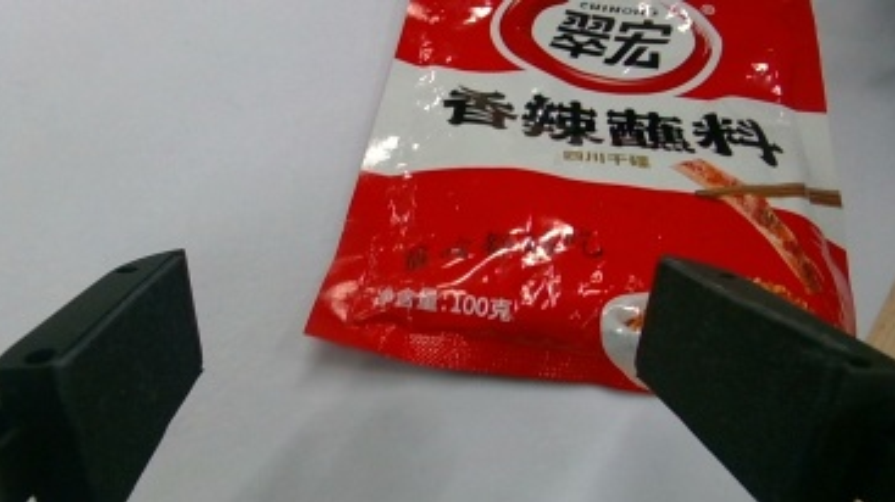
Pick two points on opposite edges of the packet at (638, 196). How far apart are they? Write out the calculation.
True span: about 15.9 cm
Endpoints: (354, 196), (840, 196)
Span in the image = 840 - 354 = 486 px
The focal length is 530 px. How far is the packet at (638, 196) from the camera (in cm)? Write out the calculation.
Distance from the camera = focal length * true span / span in the image = 530 * 15.9 / 486 = 17.3 cm
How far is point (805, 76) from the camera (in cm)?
19.3
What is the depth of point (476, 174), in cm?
16.7
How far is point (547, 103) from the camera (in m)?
0.188
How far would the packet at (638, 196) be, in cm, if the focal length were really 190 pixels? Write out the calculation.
Distance from the camera = focal length * true span / span in the image = 190 * 15.9 / 486 = 6.2 cm
